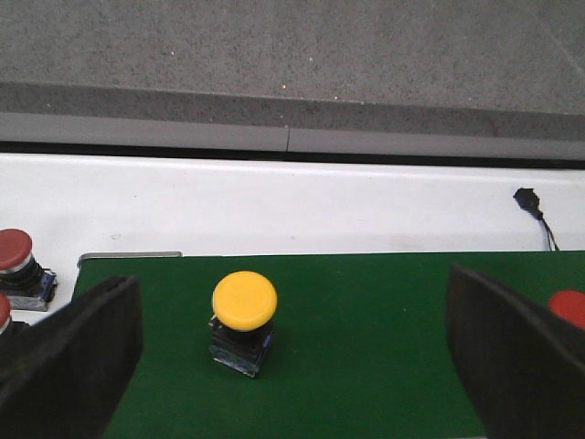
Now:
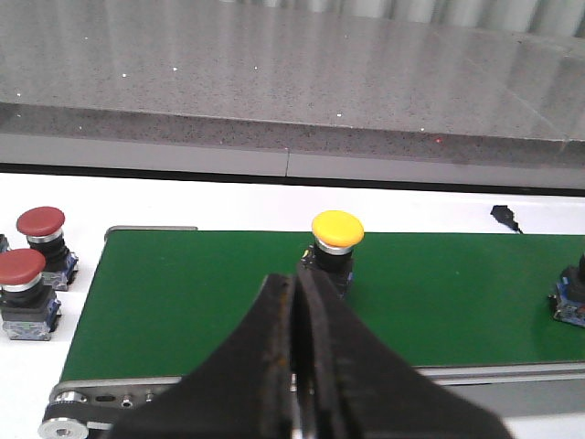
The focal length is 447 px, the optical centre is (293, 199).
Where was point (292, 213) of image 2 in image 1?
[293, 201]
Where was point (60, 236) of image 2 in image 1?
[31, 261]
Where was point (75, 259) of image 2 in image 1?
[52, 275]
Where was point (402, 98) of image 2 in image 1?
[425, 54]
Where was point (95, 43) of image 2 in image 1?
out of view
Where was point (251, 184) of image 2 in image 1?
[248, 161]
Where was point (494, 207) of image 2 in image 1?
[519, 190]
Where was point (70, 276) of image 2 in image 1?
[49, 293]
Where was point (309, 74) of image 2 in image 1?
[316, 19]
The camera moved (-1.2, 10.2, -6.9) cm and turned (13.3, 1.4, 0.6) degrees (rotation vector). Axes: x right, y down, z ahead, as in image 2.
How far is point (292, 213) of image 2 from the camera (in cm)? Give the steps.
In image 1: (293, 201)
Lens distortion: small
Without the rotation = (293, 201) rotated by (-13.3, -1.4, -0.6) degrees = (282, 307)
Parallax in y = 307 − 213 = 94 px
Pixels from centre = 307 − 199 = 108 px
Depth = (focal length × move down − pixels from centre × move ahead) ÷ parallax = (447 × 10.2 − 108 × (-6.9)) ÷ 94 = (4559.4 − (-745.2)) ÷ 94 = 5304.6 ÷ 94 = 56.4 cm
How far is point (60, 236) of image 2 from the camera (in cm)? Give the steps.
In image 1: (31, 261)
Lens distortion: small
Without the rotation = (31, 261) rotated by (-13.3, -1.4, -0.6) degrees = (0, 377)
Parallax in y = 377 − 236 = 141 px
Pixels from centre = 377 − 199 = 178 px
Depth = (focal length × move down − pixels from centre × move ahead) ÷ parallax = (447 × 10.2 − 178 × (-6.9)) ÷ 141 = (4559.4 − (-1228.2)) ÷ 141 = 5787.6 ÷ 141 = 41.0 cm
